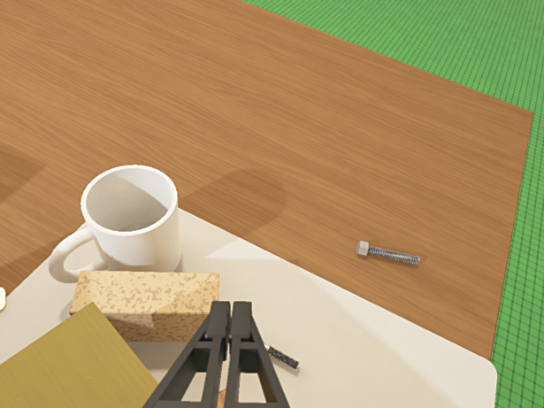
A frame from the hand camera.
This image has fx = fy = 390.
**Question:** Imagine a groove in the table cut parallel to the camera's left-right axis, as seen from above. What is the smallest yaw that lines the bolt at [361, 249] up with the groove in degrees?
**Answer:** 9

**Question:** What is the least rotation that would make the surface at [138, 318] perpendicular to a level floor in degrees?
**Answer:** 0

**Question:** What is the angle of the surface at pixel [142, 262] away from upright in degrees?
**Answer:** 0

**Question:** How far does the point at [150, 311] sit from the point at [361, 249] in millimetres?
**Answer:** 200

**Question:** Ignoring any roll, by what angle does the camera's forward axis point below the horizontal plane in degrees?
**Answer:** 50

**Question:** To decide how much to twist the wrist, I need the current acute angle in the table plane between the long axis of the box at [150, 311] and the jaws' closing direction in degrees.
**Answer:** 3

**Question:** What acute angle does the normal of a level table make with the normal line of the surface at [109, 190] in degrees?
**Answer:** 90

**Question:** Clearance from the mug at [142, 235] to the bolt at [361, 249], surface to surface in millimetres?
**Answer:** 164

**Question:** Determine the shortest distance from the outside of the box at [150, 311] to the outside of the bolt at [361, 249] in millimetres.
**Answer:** 140

